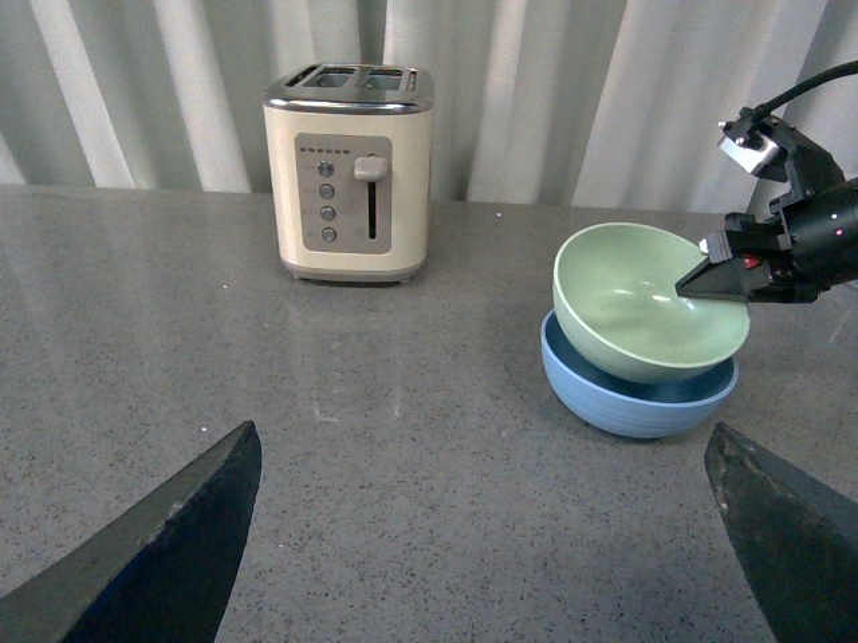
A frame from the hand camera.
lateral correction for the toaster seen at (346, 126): left
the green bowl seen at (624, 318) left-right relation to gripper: right
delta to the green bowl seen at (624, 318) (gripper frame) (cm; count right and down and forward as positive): [14.7, 13.6, 29.6]
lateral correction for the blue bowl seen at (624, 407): right
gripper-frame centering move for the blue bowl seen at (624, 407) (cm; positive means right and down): [11.2, 13.8]
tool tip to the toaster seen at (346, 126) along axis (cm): 39.7
